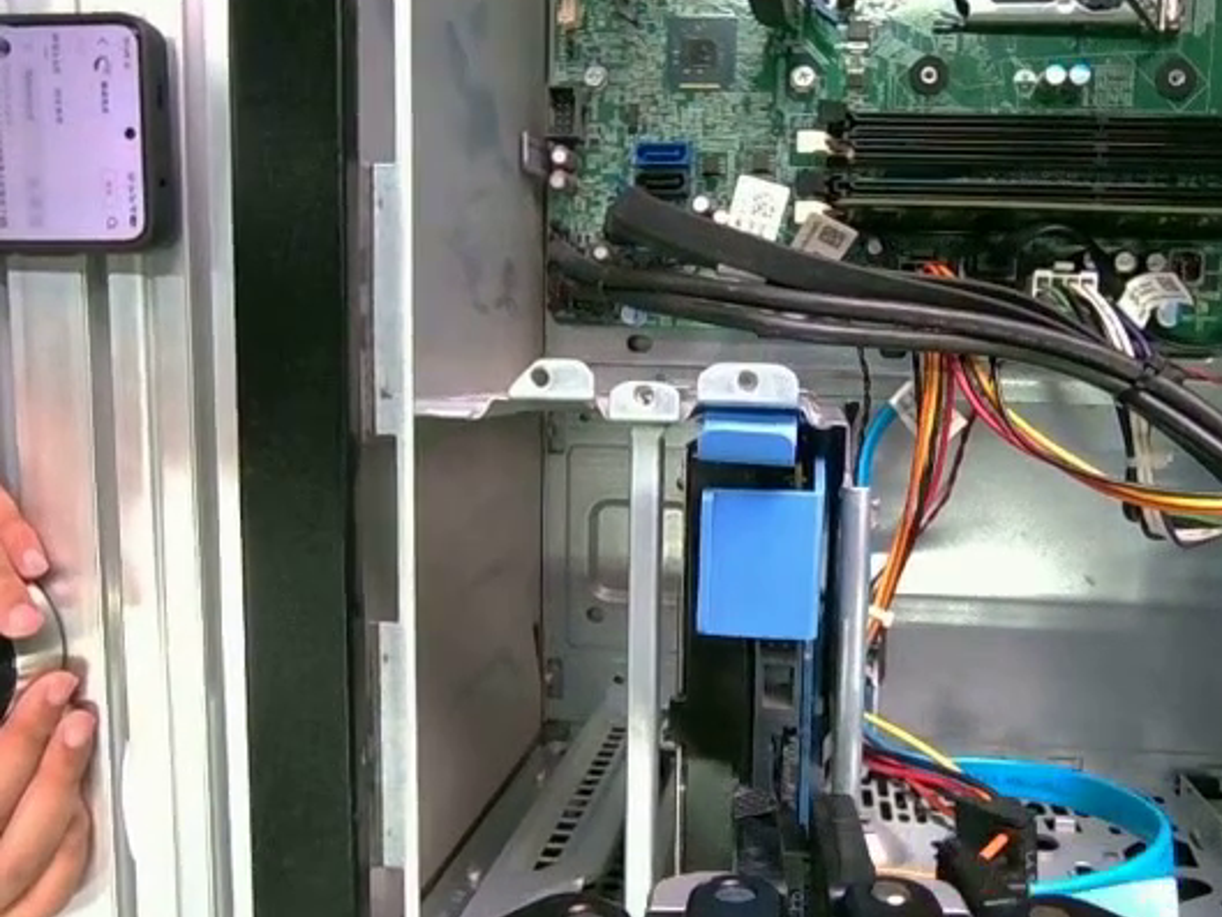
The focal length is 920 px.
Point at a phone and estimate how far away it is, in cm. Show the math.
Position in the image: (84, 77)
Edge pixels: (88, 15), (88, 250)
Size in pixels = 250 - 15 = 235 px
True size ≈ 7.9 cm
Distance = focal length * true size / size in pixels = 920 * 7.9 / 235 = 30.9 cm
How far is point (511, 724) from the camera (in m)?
0.276
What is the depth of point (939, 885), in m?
0.118
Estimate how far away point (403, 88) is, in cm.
14.7
